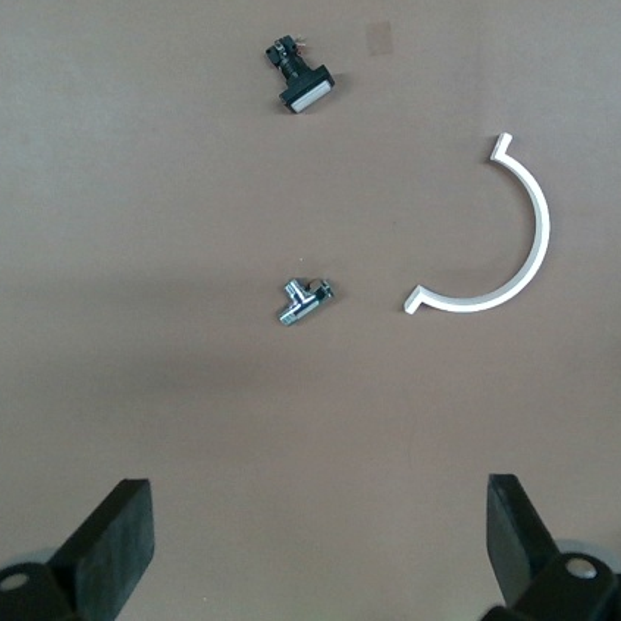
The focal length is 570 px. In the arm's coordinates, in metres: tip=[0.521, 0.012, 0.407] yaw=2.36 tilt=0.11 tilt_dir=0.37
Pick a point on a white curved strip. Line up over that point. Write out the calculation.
White curved strip: at (420, 297)
Where the gripper would land: (366, 259)
Gap right in the image ≈ 0.053 m
Gap up in the image ≈ -0.036 m
Image right, in the arm's axes = (cos(yaw), sin(yaw)) = (cos(2.36), sin(2.36)) = (-0.710, 0.704)
Image up, in the arm's axes = (-sin(yaw), cos(yaw)) = (-0.704, -0.710)
Move = gap right · image right + gap up · image up = 0.053 · (-0.710, 0.704) + (-0.036) · (-0.704, -0.710) = (-0.012, 0.063) m
Target = tip + move = (0.521, 0.012) + (-0.012, 0.063) = (0.509, 0.075) m
Length of the move = √((-0.012)² + 0.063²) = 0.064 m
Already lined up (within 0.02 m)? 0.064 ≥ 0.02, so no
